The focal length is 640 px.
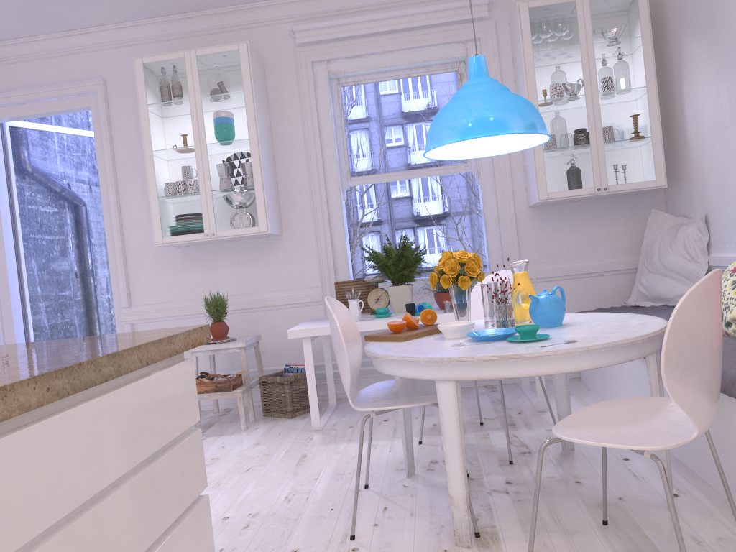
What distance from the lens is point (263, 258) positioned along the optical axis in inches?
187

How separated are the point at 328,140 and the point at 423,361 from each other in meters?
2.98

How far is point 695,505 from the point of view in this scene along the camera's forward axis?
220cm

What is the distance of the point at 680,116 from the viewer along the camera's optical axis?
4.07 m

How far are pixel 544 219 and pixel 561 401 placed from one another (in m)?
1.94

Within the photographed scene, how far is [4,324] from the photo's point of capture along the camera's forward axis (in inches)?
197

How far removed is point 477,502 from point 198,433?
1.37 meters

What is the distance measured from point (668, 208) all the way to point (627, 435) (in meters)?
3.24

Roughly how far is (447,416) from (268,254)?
9.59 ft

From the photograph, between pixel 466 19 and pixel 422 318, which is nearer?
pixel 422 318

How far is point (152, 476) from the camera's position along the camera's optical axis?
1209 mm

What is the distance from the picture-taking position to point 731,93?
11.1 ft

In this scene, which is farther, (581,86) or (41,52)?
(41,52)

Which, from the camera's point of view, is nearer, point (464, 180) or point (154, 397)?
point (154, 397)

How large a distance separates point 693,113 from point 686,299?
9.46 feet

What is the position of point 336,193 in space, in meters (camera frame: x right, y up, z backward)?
(-0.24, 0.61, -4.72)

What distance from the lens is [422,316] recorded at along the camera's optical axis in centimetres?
280

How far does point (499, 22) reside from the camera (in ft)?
14.9

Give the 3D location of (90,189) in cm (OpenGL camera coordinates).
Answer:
(-253, 79, -581)

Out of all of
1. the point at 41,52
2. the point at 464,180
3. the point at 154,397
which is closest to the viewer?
the point at 154,397

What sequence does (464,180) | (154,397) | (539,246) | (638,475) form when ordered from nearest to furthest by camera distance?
1. (154,397)
2. (638,475)
3. (539,246)
4. (464,180)

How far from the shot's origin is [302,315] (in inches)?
186

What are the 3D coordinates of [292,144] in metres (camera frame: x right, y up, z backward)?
(-0.55, 0.97, -4.71)
